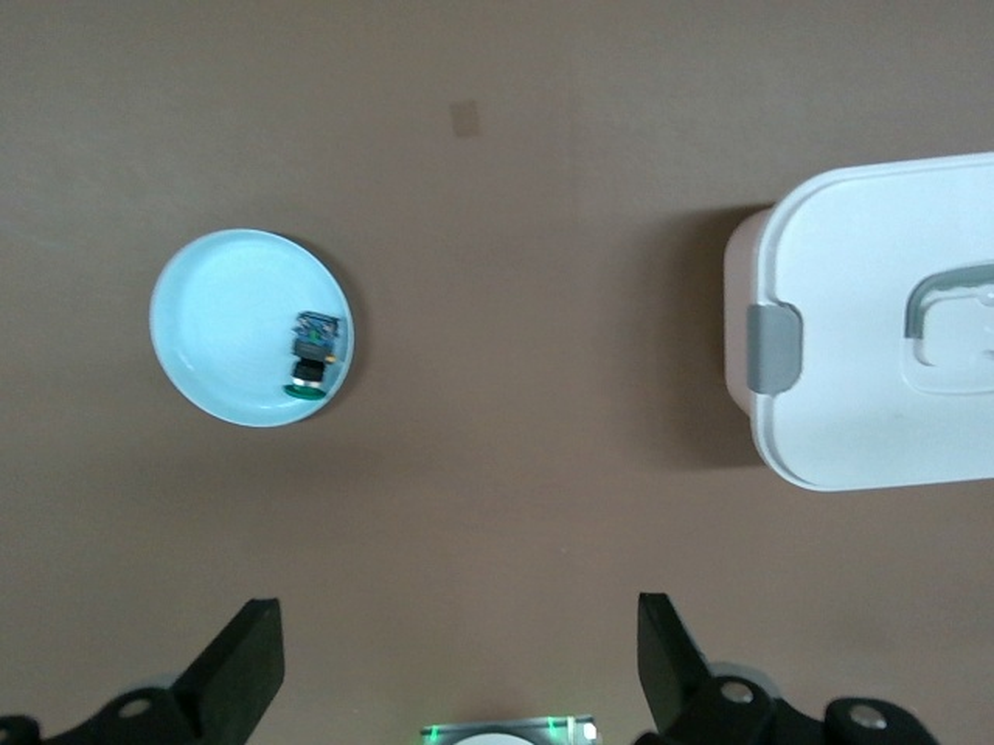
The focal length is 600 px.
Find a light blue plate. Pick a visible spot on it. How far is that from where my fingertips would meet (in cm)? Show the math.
Where the fingertips would meet: pixel (464, 606), depth ≈ 16.4 cm
Light blue plate: pixel (229, 295), depth ≈ 56.2 cm
Forward = object depth - fingertip depth = 56.2 - 16.4 = 39.8 cm
Right of the fingertips ≈ -24.6 cm
Down from the fingertips ≈ -14.1 cm
Straight-line distance = √(forward² + right² + down²) = √(39.8² + (-24.6)² + (-14.1)²) = 48.9 cm
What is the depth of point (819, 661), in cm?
66.1
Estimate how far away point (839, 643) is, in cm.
65.6
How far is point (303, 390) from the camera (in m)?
0.557
